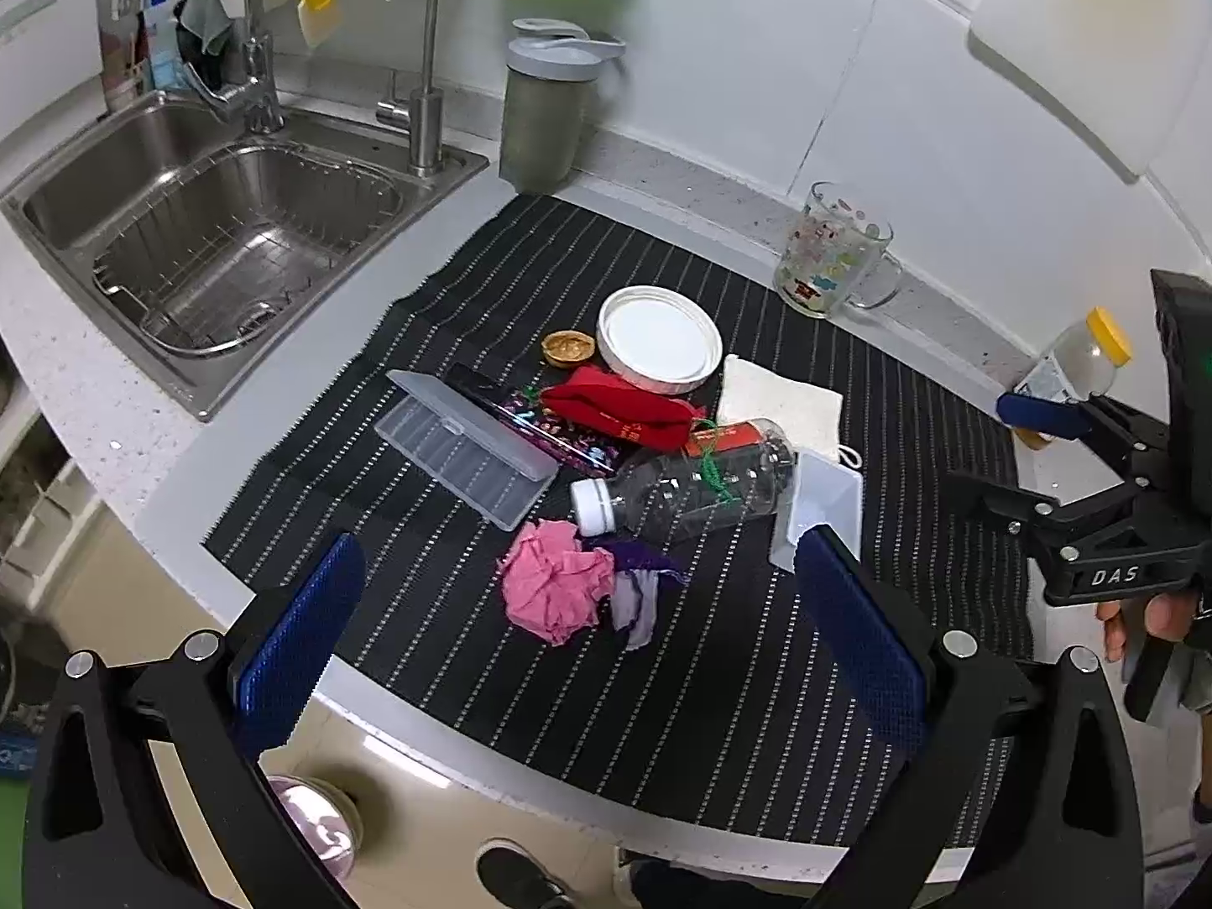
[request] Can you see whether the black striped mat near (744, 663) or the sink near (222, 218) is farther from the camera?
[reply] the sink
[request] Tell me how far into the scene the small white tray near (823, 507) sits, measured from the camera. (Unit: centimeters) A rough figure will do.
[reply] approx. 34 centimeters
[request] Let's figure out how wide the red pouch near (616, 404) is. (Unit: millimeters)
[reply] approx. 33 millimeters
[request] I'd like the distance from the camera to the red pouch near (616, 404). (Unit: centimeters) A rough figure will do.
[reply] approx. 28 centimeters
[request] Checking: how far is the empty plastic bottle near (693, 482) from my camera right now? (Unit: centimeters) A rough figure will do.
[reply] approx. 27 centimeters
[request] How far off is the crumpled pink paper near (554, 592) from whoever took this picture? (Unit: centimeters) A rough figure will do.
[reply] approx. 24 centimeters
